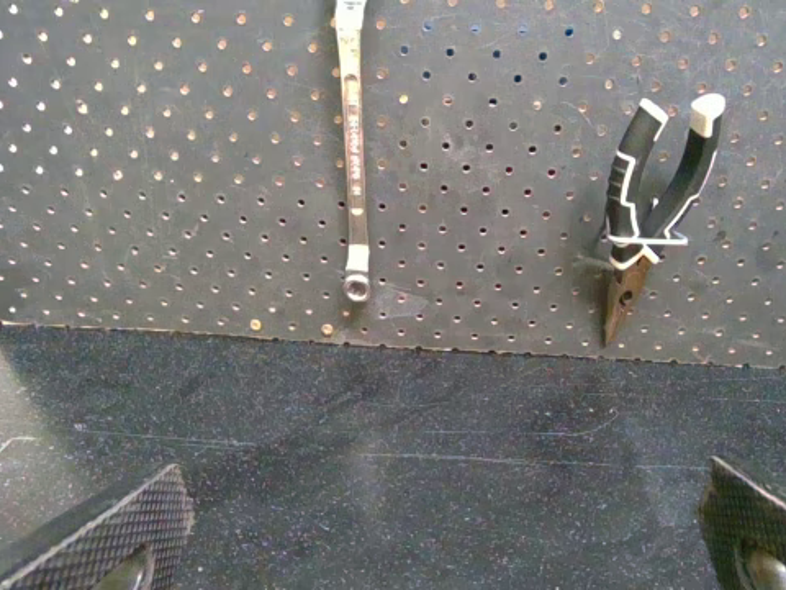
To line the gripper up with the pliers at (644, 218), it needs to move 11.4cm right.
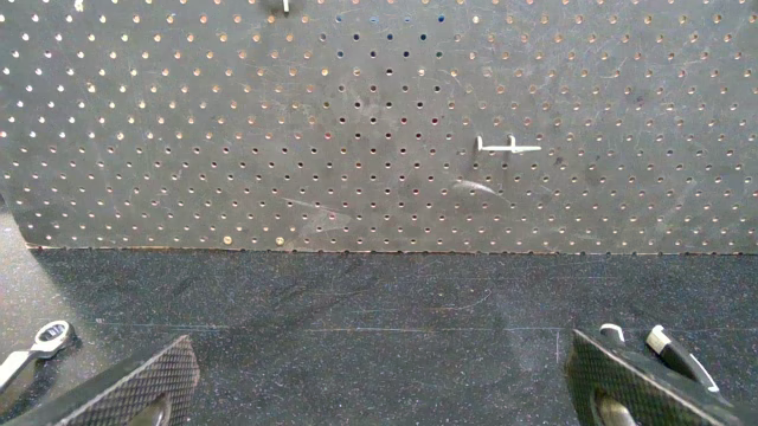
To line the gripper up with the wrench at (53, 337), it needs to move 24.7cm left.
